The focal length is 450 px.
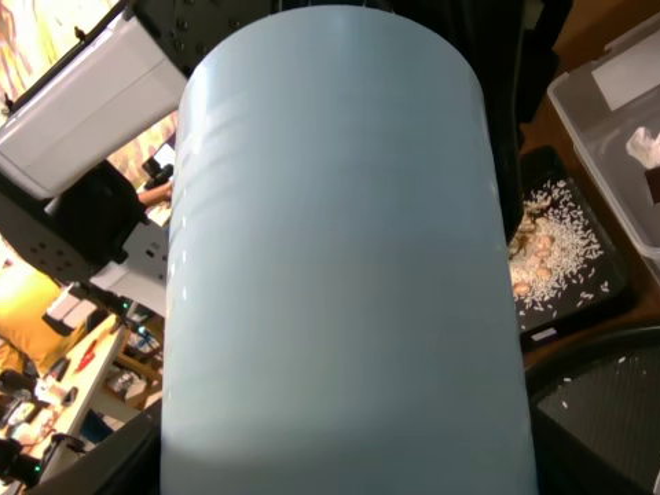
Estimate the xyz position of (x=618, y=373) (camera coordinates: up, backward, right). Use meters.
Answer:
(-0.110, -0.386, 0.253)

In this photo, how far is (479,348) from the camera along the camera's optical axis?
68mm

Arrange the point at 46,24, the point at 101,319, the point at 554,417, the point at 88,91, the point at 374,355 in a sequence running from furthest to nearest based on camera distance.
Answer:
the point at 46,24
the point at 101,319
the point at 554,417
the point at 88,91
the point at 374,355

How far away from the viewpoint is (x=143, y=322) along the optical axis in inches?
71.92

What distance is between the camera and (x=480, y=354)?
6.8 cm

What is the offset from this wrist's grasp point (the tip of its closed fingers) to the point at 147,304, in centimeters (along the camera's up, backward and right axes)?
(-1.9, -32.7, -17.3)

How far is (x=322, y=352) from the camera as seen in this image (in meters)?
0.062

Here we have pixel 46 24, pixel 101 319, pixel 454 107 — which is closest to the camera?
pixel 454 107

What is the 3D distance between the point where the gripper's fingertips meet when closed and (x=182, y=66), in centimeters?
21.3

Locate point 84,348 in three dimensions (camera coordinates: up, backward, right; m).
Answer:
(-0.424, -1.874, -1.031)

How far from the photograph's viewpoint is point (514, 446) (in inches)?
2.61

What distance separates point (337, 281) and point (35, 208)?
0.351 metres

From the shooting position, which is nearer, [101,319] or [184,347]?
[184,347]

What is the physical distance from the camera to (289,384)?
0.062 m

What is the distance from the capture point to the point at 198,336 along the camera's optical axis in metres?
0.071

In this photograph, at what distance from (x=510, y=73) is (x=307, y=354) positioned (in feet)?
0.333

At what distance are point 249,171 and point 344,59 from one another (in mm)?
26

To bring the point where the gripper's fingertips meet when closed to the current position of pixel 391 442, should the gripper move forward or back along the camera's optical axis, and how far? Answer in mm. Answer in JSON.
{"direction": "back", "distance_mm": 36}

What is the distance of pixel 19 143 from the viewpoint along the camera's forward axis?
303mm

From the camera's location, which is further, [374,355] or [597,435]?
[597,435]

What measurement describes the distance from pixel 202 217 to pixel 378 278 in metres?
0.033

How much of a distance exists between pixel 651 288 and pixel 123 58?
47.0cm

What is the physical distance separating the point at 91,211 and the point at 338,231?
0.364 m

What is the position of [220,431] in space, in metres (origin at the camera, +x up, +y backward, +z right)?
(-0.026, -0.063, -0.016)

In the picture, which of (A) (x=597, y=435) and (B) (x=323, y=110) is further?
(A) (x=597, y=435)

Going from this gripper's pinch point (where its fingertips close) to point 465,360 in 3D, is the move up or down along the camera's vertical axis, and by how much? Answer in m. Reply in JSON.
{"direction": "up", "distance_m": 0.018}

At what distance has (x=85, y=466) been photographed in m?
0.062
